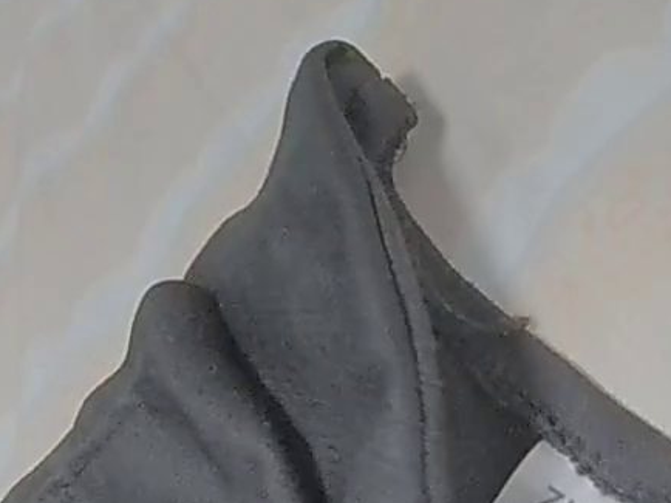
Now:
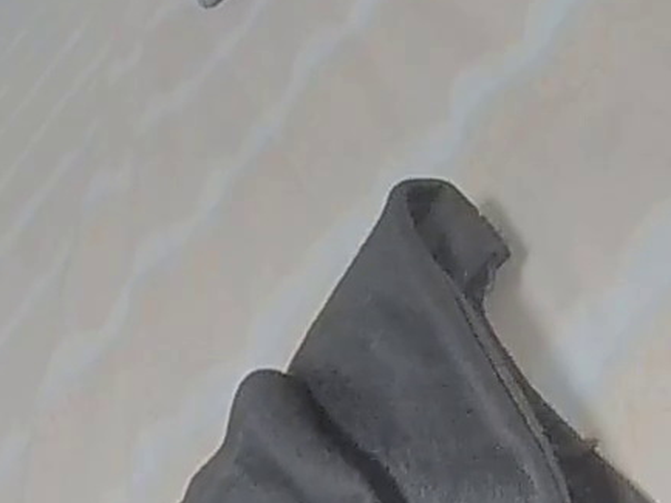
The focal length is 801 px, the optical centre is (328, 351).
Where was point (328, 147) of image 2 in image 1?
[227, 35]
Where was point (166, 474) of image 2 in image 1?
[55, 393]
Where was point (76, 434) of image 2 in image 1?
out of view
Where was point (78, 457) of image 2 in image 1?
out of view
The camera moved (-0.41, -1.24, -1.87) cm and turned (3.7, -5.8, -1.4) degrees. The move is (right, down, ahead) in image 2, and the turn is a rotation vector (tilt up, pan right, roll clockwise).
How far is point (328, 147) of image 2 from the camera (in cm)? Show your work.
Same point in image 1: (227, 35)
Lens distortion: too large to triangulate
Depth ≈ 23.9 cm
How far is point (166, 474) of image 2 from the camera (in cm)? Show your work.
Same point in image 1: (55, 393)
Lens distortion: too large to triangulate
Depth ≈ 22.7 cm
